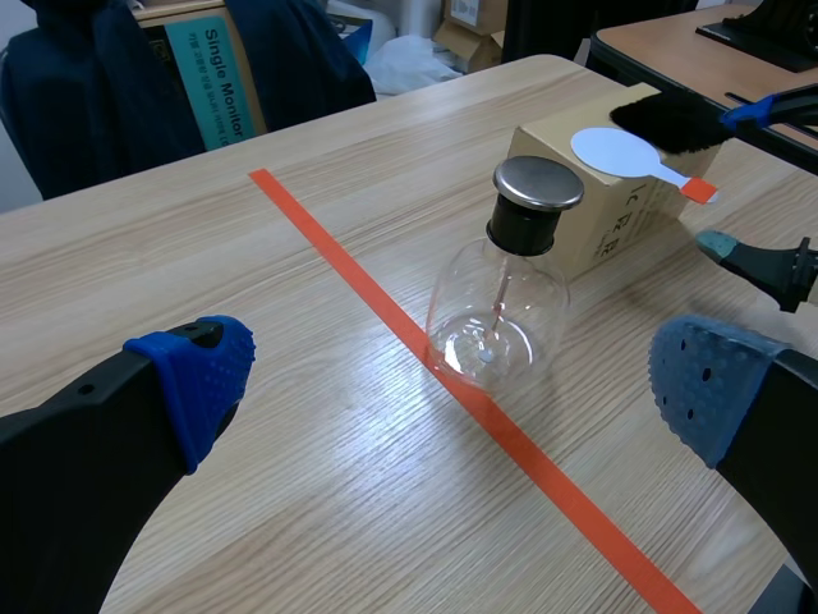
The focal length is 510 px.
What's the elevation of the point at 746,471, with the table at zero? Approx. 22.9 cm.
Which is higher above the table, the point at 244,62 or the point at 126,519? The point at 126,519.
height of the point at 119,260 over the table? Approx. 0.0 cm.
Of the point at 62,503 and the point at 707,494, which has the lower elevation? The point at 707,494.
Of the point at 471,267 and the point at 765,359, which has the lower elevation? The point at 471,267.
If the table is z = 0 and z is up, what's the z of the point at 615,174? Approx. 10.1 cm.
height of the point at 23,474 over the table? Approx. 24.7 cm.
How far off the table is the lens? Approx. 30.7 cm.
